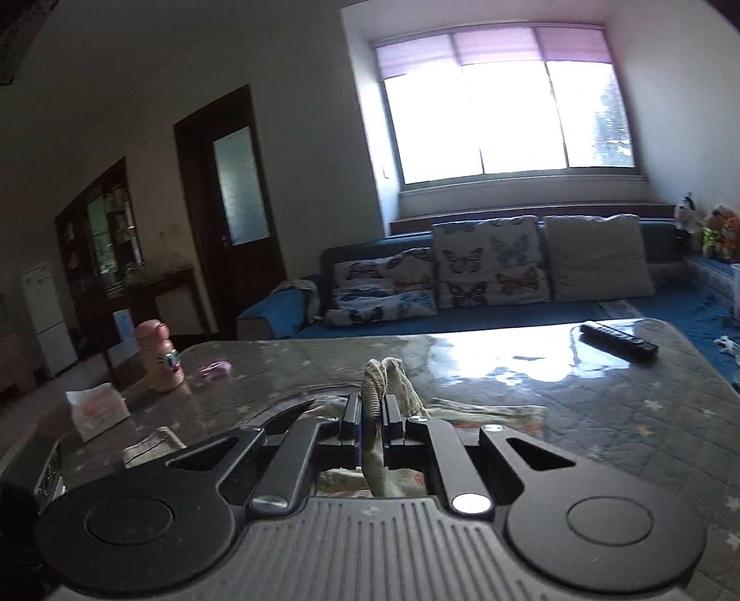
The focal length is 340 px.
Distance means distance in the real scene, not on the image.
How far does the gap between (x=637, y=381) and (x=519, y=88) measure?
2.697m

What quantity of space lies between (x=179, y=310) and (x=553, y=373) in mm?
3189

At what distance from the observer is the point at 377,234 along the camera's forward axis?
6.979 ft

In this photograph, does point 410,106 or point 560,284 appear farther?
point 410,106

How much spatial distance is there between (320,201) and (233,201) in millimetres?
1045

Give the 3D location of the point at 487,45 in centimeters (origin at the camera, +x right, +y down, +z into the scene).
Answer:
(94.6, -221.7, 197.7)

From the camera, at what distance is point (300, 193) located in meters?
2.172

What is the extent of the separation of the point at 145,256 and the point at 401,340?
126.41 inches

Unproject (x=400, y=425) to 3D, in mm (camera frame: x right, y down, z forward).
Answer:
(9, 31, 100)

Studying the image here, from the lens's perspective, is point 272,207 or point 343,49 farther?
point 272,207

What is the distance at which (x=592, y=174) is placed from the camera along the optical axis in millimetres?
2107

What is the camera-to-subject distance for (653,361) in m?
0.402

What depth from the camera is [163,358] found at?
2.052 feet

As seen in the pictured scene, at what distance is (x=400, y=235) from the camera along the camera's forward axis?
210.4 cm

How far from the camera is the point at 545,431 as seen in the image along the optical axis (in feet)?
1.152

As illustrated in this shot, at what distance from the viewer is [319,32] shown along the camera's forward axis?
5.592ft
